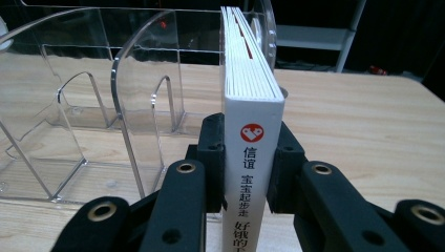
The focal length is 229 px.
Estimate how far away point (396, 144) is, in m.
0.258
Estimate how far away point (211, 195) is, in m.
0.080
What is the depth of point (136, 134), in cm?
15.0
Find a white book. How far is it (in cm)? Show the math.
Pixel: (252, 98)
Endpoints: (225, 130), (280, 129)
Size in the image = sqrt((280 - 225)^2 + (130 - 129)^2) = 55 px
Actual size ≈ 1.7 cm
Depth = focal length * actual size / size in the image = 229 * 1.7 / 55 = 7.1 cm
